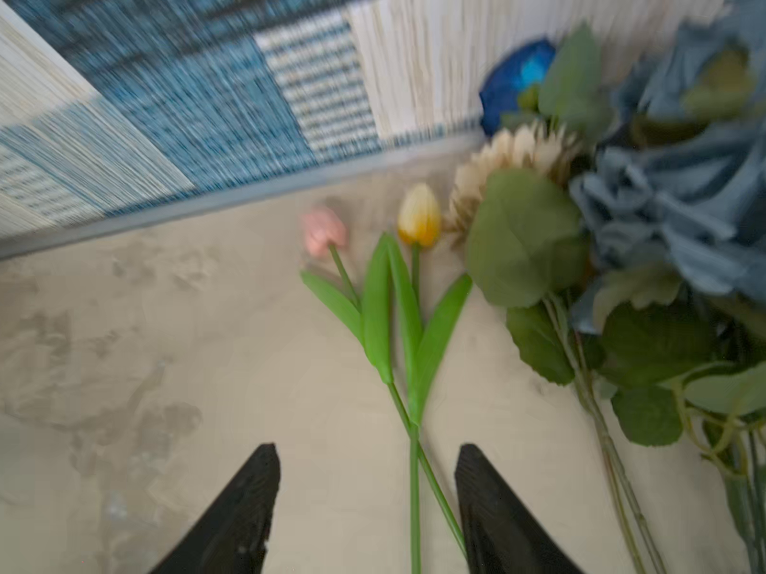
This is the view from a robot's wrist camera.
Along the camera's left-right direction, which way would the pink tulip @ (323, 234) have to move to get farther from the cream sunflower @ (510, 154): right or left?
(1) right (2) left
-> (2)
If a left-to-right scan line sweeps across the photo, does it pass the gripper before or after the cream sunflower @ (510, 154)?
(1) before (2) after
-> (1)
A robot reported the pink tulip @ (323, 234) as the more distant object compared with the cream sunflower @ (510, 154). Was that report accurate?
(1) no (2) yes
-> (2)
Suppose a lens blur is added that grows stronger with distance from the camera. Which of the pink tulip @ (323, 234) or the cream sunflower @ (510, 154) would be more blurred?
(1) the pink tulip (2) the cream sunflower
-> (1)
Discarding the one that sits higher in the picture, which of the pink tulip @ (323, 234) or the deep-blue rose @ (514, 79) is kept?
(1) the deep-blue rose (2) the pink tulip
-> (2)
